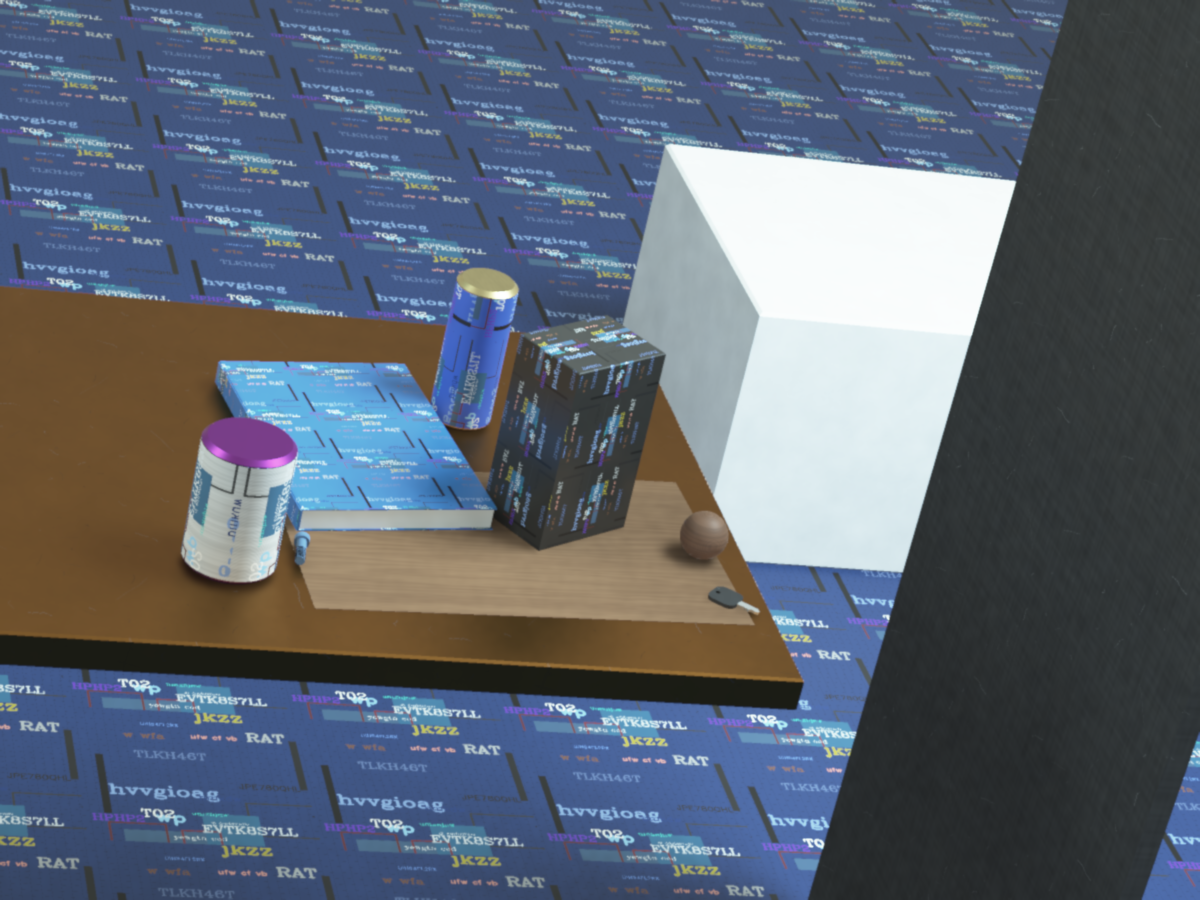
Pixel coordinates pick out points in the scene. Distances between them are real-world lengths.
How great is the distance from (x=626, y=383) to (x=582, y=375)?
5.7 centimetres

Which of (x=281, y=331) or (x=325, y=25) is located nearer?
(x=281, y=331)

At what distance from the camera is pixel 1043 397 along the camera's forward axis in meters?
3.062

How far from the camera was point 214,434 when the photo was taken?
258.5cm

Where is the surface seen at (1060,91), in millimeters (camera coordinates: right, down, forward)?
(415, -323, 3077)

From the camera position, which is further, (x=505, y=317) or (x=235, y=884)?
(x=235, y=884)

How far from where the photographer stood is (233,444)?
257.8 centimetres

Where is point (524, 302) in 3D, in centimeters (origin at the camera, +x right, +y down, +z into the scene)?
(-10.4, -20.3, 470.6)

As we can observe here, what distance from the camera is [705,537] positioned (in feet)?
9.115

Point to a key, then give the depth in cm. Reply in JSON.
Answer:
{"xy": [729, 599], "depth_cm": 274.7}

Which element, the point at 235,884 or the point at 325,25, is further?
the point at 325,25

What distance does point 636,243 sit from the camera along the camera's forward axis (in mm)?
4962

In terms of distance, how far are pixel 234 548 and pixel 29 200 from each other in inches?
85.36

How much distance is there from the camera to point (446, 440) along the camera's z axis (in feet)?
9.350

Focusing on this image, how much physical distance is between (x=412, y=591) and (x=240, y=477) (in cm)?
18.0

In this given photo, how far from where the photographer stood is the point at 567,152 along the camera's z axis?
5.209m

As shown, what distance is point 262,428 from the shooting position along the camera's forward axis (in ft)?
8.562

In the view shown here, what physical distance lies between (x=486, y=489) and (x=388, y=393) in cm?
16.4

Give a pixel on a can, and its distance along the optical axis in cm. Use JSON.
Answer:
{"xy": [474, 348], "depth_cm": 287.4}
